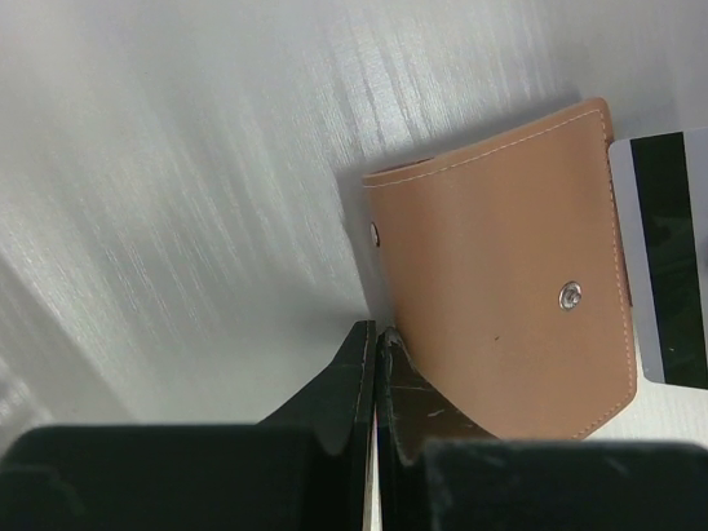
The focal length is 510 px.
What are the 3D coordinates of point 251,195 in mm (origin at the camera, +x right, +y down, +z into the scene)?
(-27, -18, 132)

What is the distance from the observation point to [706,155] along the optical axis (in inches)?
4.93

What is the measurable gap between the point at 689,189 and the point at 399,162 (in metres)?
0.078

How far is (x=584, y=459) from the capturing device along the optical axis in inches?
1.25

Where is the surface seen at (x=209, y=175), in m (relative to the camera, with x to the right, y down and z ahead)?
(-0.036, -0.023, 0.129)

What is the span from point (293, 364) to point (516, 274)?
0.068 meters

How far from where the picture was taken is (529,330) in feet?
0.468

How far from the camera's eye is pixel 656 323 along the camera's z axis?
0.502ft

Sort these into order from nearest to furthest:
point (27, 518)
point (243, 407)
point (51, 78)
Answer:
point (27, 518) < point (51, 78) < point (243, 407)

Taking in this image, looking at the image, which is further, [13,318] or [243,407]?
[243,407]

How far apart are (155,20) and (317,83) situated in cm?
3.9

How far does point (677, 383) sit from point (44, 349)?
18.5cm

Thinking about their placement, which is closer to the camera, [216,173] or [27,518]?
[27,518]

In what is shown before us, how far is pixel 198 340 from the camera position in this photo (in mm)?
138

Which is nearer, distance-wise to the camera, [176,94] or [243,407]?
[176,94]

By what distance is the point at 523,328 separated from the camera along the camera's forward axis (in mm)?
142

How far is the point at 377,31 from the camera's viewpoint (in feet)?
0.427

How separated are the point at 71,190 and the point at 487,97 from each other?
111mm

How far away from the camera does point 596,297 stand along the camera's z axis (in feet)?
0.494

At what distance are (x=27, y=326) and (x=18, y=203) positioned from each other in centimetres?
3.1

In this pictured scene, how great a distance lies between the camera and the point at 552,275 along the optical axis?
0.142m

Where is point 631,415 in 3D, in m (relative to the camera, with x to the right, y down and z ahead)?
(0.106, 0.057, 0.188)

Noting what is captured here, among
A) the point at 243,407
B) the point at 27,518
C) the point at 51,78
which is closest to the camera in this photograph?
the point at 27,518
